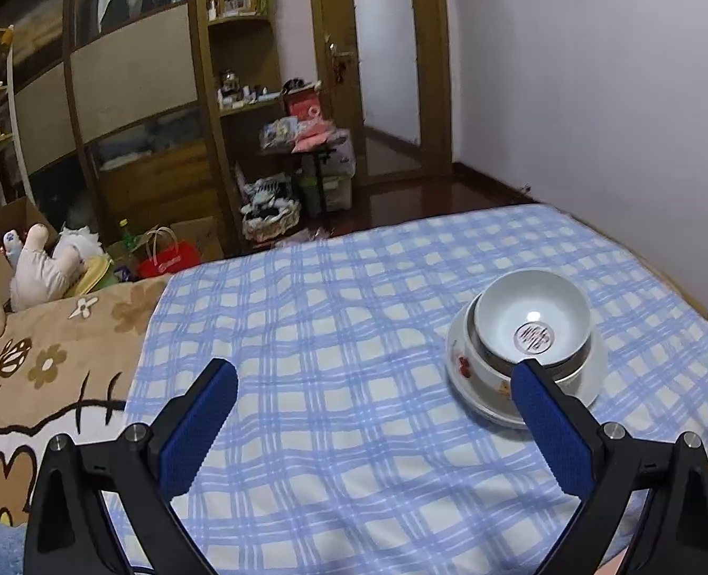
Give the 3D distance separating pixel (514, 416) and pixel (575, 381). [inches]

roughly 3.5 in

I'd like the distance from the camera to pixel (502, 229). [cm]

roughly 58.0 cm

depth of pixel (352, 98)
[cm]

roughly 181.3 cm

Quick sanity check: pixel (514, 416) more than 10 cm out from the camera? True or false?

true

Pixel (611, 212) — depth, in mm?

roughly 1073 mm

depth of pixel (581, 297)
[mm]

roughly 258 mm

